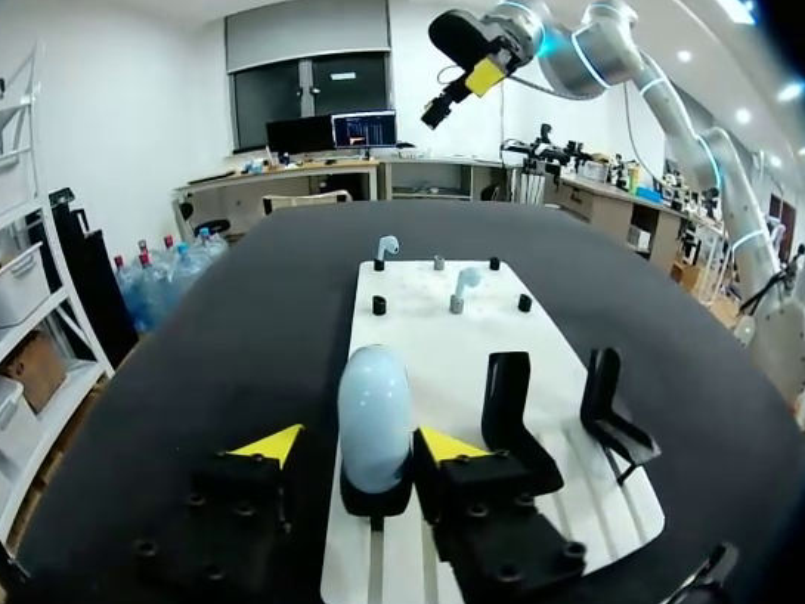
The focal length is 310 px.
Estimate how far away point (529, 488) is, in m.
0.062
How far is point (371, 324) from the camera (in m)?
0.226
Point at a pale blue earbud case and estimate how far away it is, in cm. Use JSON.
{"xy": [374, 402], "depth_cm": 9.1}
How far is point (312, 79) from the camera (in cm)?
231.5
